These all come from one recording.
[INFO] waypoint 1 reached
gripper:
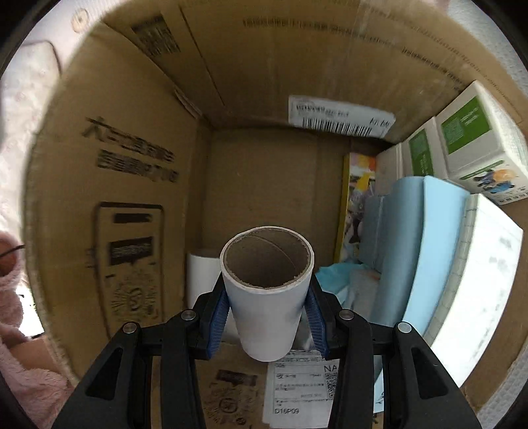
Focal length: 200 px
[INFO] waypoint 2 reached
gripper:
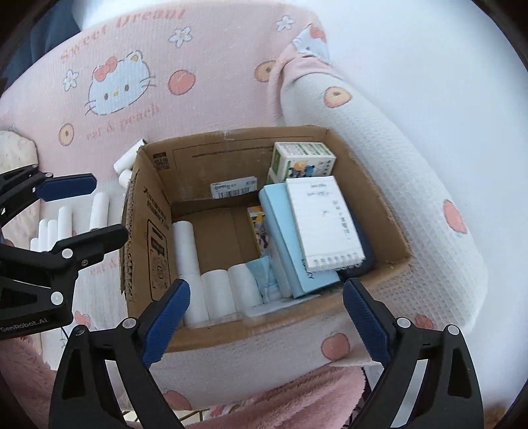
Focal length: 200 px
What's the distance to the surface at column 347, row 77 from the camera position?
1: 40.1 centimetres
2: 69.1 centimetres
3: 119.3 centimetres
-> 1
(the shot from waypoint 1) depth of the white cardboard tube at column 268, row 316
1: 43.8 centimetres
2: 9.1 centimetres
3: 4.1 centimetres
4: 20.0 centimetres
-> 2
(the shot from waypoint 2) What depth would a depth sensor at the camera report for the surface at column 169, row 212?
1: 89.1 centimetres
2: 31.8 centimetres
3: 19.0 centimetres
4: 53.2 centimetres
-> 2
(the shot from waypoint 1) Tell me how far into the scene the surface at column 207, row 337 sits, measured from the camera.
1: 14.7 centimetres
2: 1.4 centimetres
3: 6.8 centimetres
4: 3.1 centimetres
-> 3
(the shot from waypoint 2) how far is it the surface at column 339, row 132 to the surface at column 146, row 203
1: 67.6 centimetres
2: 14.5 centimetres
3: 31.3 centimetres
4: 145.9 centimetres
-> 3
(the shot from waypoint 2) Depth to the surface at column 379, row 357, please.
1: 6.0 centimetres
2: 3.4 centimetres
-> 1
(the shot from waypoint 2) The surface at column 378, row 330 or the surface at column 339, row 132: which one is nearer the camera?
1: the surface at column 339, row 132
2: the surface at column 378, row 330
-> 2
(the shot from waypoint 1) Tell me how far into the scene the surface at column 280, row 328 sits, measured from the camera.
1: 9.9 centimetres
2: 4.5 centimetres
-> 1
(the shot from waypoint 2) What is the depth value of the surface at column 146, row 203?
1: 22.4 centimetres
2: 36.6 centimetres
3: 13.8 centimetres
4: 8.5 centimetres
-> 1
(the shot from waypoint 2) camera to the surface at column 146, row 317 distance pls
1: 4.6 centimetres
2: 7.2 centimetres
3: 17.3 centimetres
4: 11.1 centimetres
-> 2
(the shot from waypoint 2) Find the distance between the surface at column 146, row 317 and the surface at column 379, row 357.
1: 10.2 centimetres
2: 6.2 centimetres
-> 1
